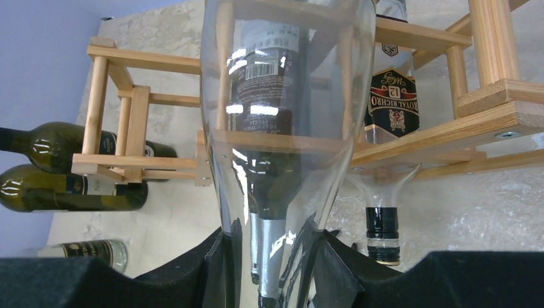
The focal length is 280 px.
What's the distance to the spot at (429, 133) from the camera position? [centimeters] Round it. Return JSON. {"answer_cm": 13}
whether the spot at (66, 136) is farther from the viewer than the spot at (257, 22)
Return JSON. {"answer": true}
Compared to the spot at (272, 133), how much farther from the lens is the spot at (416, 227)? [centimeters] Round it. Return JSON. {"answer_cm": 21}
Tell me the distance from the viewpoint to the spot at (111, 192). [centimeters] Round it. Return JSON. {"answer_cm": 49}
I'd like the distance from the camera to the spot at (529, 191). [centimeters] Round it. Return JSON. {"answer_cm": 27}
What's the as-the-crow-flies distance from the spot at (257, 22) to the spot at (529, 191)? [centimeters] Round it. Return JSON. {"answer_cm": 32}
